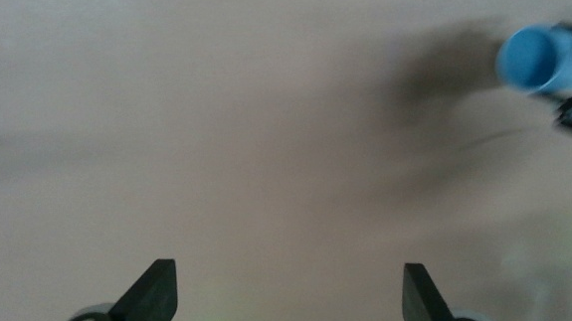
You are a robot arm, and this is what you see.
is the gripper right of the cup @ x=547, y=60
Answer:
no
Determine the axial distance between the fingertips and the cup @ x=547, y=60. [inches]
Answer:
10.8
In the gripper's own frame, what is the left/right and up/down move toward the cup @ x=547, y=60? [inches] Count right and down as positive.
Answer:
10.6, -5.0
